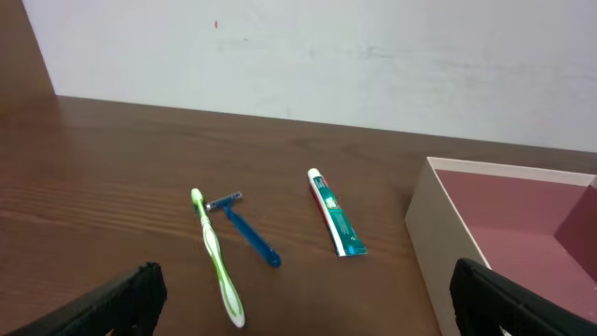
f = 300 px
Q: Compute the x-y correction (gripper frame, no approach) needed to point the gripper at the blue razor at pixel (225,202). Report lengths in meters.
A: The sideways and vertical offset from the gripper's axis to the blue razor at pixel (225,202) is 0.09 meters to the left and 0.13 meters down.
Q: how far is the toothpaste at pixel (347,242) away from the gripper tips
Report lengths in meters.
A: About 0.24 meters from the toothpaste at pixel (347,242).
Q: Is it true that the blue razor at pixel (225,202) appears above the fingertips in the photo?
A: Yes.
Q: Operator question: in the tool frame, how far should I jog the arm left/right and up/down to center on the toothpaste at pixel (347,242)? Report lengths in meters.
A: To center the toothpaste at pixel (347,242) on the tool axis, the gripper moves 0.05 meters to the right and 0.14 meters down.
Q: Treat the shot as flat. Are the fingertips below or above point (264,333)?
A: In the shot, the fingertips are above point (264,333).
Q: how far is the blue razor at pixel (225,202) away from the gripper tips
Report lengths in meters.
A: About 0.29 meters from the blue razor at pixel (225,202).
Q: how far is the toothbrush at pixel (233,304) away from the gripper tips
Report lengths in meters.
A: About 0.18 meters from the toothbrush at pixel (233,304).
